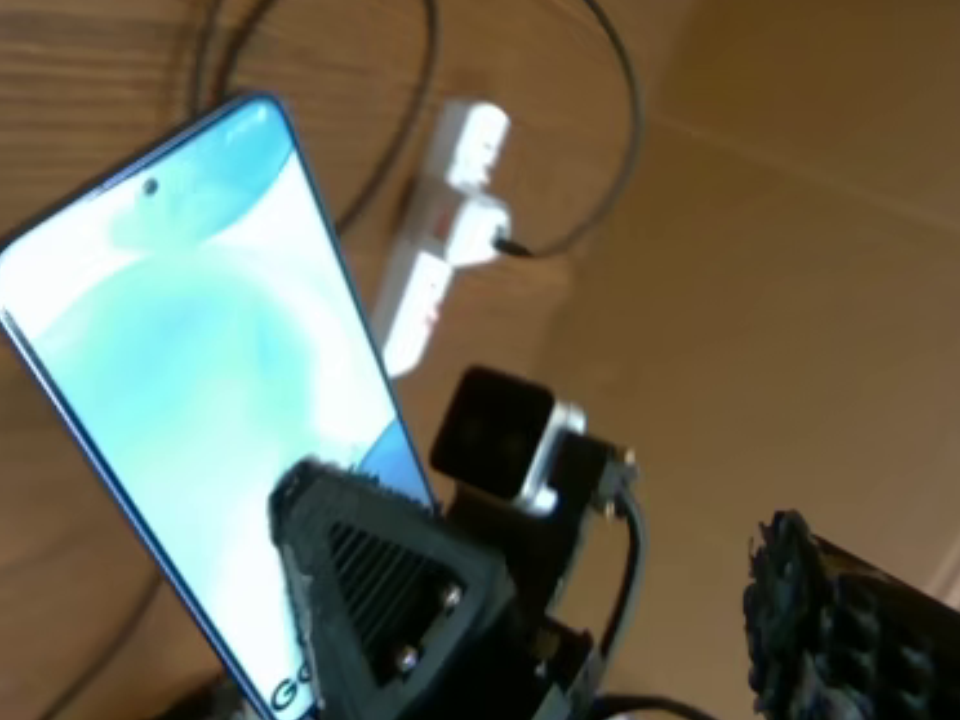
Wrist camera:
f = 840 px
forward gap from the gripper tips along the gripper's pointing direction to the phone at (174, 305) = 8 cm
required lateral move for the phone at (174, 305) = Left
